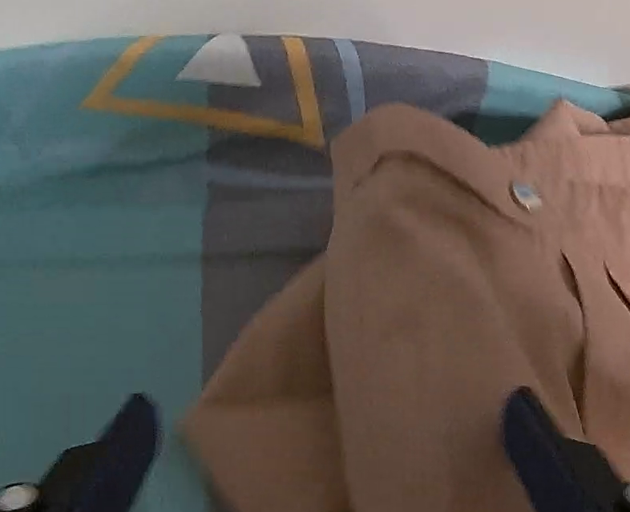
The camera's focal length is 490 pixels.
estimated depth of pixel (45, 494): 6.8 cm
more remote of pixel (386, 237) and pixel (395, 356): pixel (386, 237)
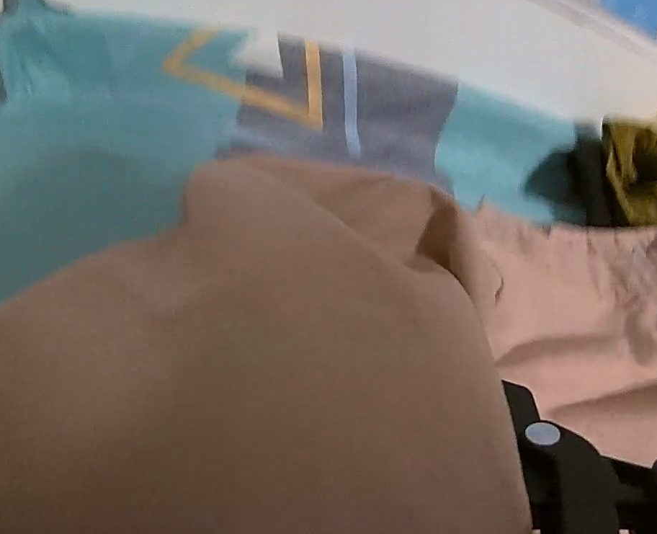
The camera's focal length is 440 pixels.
estimated depth of pixel (213, 32): 31.1 cm
more remote of pixel (519, 127) and pixel (77, 149): pixel (519, 127)
